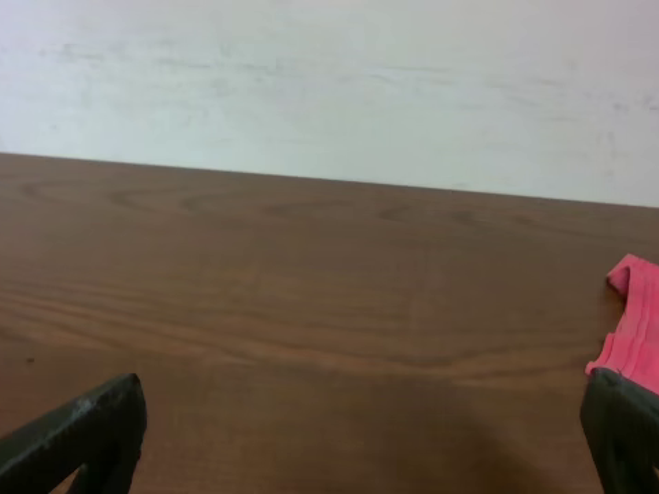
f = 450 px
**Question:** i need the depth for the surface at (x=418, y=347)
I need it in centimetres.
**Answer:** 34.1 centimetres

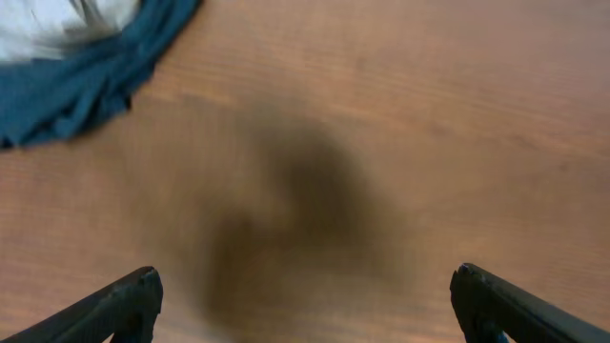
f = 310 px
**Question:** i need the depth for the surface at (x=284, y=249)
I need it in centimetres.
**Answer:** 22.1 centimetres

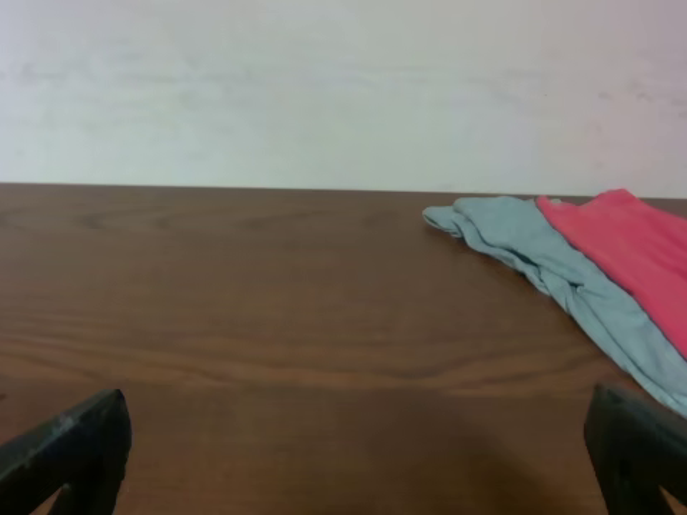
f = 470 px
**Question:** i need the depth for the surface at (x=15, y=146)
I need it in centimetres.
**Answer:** 61.2 centimetres

